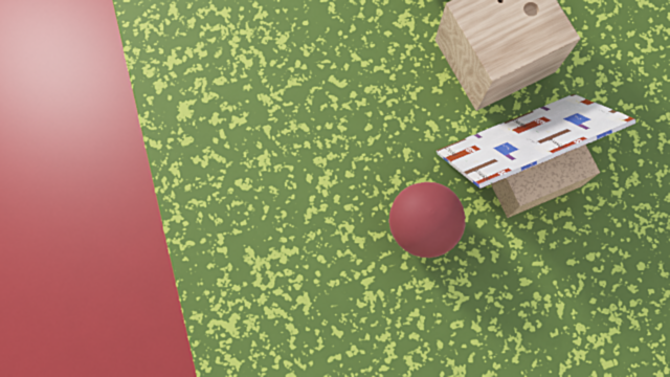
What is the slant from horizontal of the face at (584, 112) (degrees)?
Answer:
55
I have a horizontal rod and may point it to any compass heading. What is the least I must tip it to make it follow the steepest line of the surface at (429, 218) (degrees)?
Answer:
10
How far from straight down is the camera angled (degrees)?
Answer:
14
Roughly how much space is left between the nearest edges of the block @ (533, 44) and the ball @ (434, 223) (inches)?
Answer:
3.7
